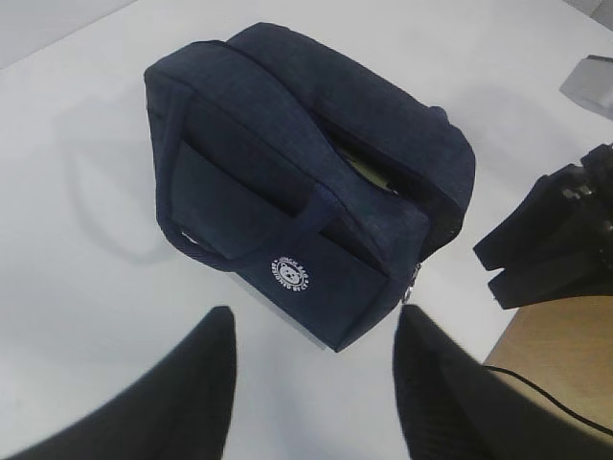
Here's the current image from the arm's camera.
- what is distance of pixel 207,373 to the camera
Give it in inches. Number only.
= 3.5
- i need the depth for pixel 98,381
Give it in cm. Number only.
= 38.1
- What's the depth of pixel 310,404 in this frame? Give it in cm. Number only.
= 39.4
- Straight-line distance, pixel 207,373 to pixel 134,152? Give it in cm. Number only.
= 43.5
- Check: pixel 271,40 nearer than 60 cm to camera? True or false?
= True
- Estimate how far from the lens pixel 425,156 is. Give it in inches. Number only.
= 10.3
